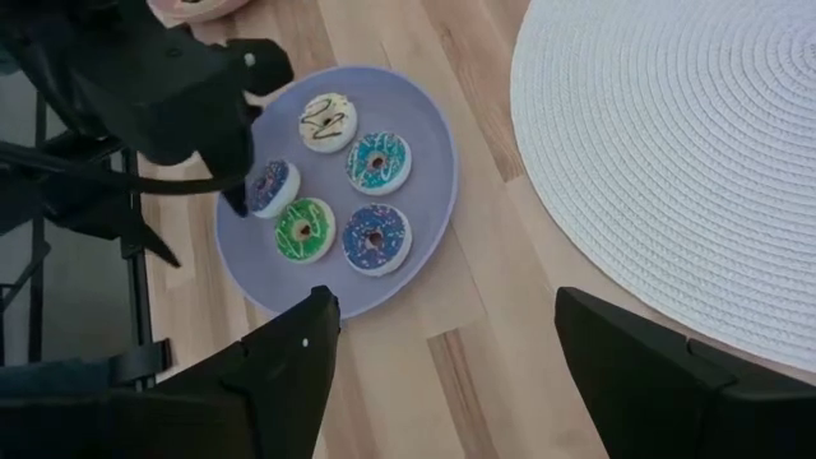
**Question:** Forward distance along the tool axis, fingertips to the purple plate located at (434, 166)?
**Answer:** About 194 millimetres.

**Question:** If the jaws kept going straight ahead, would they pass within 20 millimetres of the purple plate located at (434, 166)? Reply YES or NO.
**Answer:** YES

